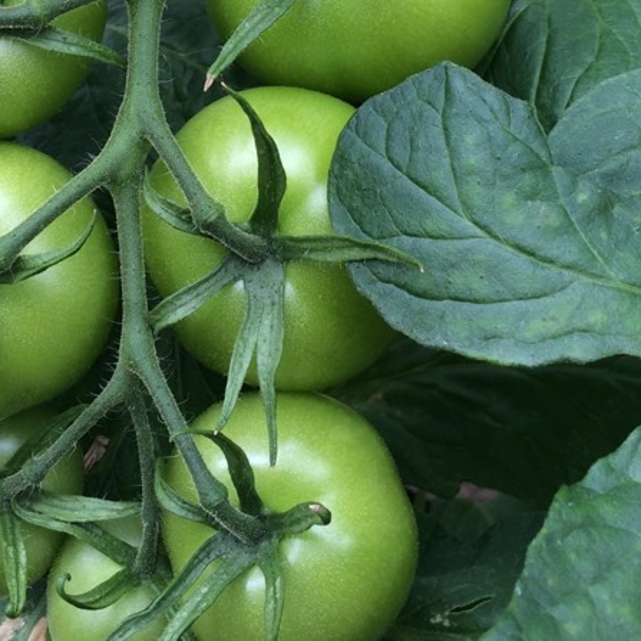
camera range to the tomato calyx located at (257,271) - 389 millimetres
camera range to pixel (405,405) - 503 millimetres
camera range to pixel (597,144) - 395 millimetres
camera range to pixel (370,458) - 404 millimetres
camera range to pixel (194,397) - 477 millimetres
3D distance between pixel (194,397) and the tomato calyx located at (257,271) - 98 millimetres
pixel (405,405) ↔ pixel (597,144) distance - 134 millimetres
